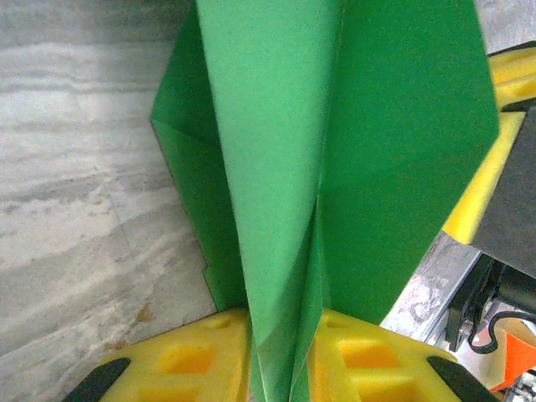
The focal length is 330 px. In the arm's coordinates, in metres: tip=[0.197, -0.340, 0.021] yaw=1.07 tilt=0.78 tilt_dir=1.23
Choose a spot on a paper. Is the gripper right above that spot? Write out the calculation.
Paper: at (337, 121)
Spot straight below the gripper: (276, 325)
Error right in the picture ≈ 0.006 m
Error up in the picture ≈ 0.057 m
Picture right, in the arm's axes = (cos(yaw), sin(yaw)) = (cos(1.07), sin(1.07)) = (0.480, 0.877)
Picture up, in the arm's axes = (-sin(yaw), cos(yaw)) = (-0.877, 0.480)
Move = error right * picture right + error up * picture up = 0.006 * (0.480, 0.877) + 0.057 * (-0.877, 0.480) = (-0.047, 0.033) m
Target = tip + move = (0.197, -0.340) + (-0.047, 0.033) = (0.150, -0.307) m
Length of the move = sqrt((-0.047)^2 + 0.033^2) = 0.057 m
Lined up (within 0.02 m)? 0.057 >= 0.02, so no
